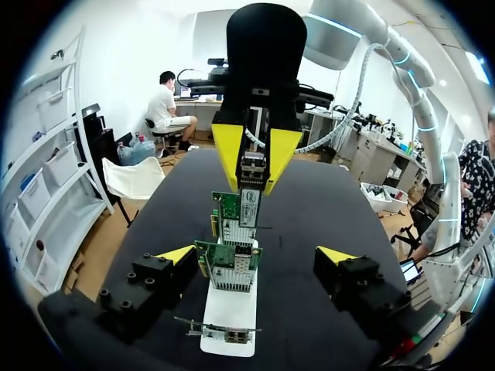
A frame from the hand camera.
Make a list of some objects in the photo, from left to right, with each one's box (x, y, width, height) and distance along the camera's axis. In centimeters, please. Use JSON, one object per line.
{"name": "white chair", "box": [102, 157, 63, 71], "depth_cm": 97.8}
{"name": "clear plastic water bottle", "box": [118, 142, 16, 24], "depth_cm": 135.6}
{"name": "clear plastic water bottle", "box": [129, 131, 11, 17], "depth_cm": 156.8}
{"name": "clear plastic water bottle", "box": [133, 135, 23, 30], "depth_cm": 147.7}
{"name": "black office chair", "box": [145, 118, 38, 40], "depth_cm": 240.4}
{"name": "green circuit board", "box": [195, 240, 67, 30], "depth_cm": 15.3}
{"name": "green circuit board", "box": [212, 192, 29, 28], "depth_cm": 21.3}
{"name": "white storage bin", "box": [360, 182, 31, 31], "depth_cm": 148.0}

